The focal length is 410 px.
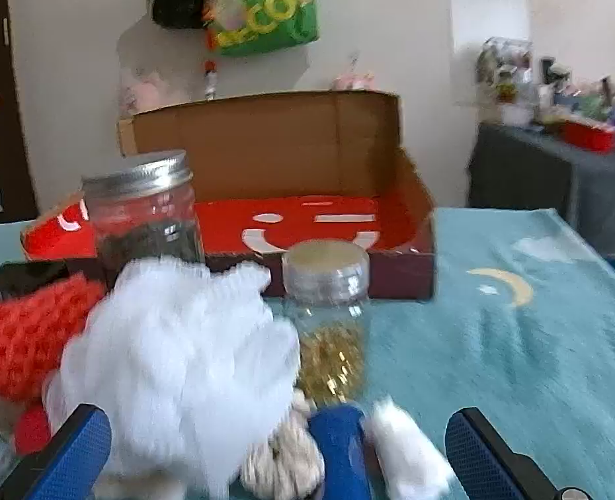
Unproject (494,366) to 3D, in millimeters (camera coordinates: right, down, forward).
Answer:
(114, 67, 220)

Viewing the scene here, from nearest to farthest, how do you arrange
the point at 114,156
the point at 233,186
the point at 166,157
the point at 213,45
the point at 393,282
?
the point at 166,157 → the point at 393,282 → the point at 233,186 → the point at 213,45 → the point at 114,156

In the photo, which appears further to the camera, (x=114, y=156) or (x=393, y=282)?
(x=114, y=156)

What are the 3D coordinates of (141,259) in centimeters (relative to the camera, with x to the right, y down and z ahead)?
(-7.9, 0.4, 18.5)

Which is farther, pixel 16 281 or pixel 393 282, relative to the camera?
pixel 393 282

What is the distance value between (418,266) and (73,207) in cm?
35.7

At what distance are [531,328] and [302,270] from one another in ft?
0.598

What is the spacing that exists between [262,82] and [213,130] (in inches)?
35.77

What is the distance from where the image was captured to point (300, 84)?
1309mm

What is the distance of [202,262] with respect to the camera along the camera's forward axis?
8.44 inches

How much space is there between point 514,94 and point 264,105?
3.529 ft

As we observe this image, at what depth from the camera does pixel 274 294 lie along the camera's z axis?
0.996ft

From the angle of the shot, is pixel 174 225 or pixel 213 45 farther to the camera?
pixel 213 45

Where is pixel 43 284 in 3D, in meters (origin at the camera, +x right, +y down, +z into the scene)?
(-0.158, 0.018, 0.209)

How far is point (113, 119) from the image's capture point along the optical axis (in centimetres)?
141.6

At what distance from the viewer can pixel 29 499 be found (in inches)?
2.11

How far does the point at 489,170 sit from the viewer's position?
1.162 metres

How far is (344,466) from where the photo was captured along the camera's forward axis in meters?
0.146

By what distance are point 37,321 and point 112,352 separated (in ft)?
0.201

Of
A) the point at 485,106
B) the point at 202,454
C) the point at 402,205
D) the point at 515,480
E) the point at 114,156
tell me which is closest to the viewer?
the point at 515,480

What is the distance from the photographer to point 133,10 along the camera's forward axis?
1.234m

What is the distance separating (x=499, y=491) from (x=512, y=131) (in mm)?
1180

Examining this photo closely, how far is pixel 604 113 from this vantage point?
104.4 cm
